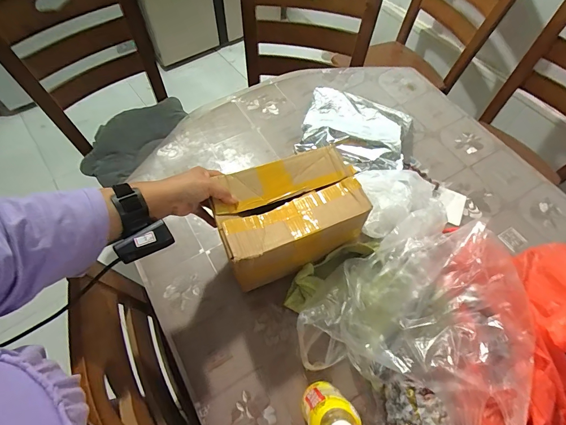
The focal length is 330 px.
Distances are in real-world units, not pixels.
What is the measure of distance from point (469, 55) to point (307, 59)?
0.691m

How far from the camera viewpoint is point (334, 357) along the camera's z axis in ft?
1.788

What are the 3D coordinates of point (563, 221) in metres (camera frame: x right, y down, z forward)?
(0.596, 0.020, 0.694)

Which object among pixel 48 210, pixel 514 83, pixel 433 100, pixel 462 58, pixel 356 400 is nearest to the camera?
pixel 48 210

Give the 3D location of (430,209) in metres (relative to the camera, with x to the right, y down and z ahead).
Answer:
(0.247, -0.004, 0.547)

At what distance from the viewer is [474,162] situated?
0.784 m

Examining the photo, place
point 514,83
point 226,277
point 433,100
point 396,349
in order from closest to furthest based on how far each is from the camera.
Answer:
point 396,349
point 226,277
point 433,100
point 514,83

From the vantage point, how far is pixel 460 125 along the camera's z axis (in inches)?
32.54

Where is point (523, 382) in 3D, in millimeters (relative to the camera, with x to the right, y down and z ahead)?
(308, 218, 418)

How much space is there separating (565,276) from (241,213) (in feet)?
1.737

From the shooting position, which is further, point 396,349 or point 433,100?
point 433,100

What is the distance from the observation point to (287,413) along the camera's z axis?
0.508 meters

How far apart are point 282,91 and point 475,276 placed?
2.101ft

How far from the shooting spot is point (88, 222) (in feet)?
1.295

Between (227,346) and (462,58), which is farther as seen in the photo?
(462,58)

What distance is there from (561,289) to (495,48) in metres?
1.180

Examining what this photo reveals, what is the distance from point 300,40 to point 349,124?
20.13 inches

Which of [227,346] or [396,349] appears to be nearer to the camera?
[396,349]

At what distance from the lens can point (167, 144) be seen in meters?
0.763

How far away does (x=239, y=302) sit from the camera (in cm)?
59.4

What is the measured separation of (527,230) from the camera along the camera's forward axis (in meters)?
0.675

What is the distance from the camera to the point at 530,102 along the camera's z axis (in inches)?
51.54

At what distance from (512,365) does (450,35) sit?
1.615 meters
